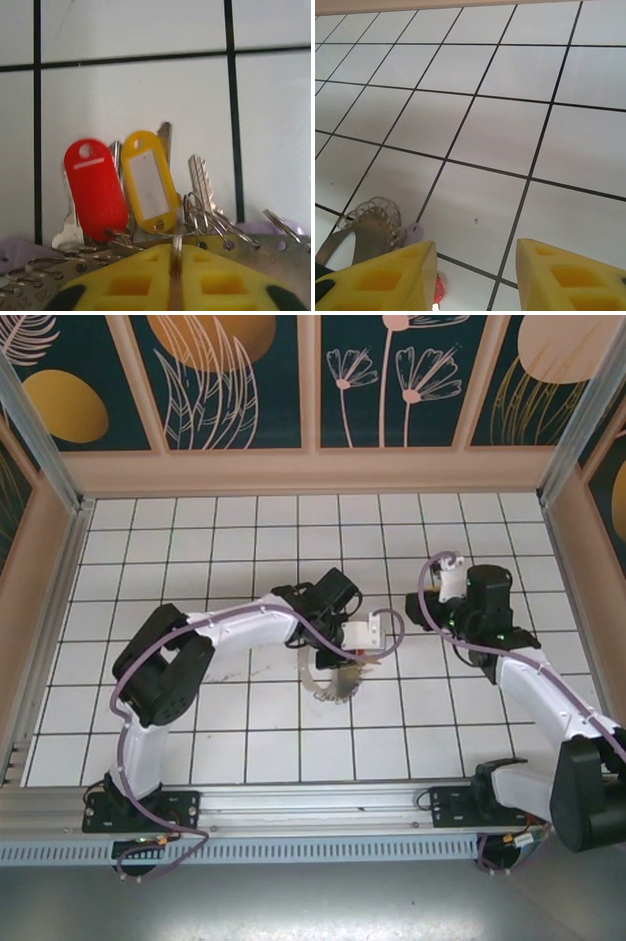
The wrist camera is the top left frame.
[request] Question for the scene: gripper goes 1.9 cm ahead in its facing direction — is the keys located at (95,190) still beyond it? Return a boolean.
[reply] true
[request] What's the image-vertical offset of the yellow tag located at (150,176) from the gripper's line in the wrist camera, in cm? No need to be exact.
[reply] 1 up
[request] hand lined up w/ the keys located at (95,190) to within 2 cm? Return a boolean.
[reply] false
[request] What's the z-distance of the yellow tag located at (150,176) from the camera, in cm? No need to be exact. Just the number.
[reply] 13
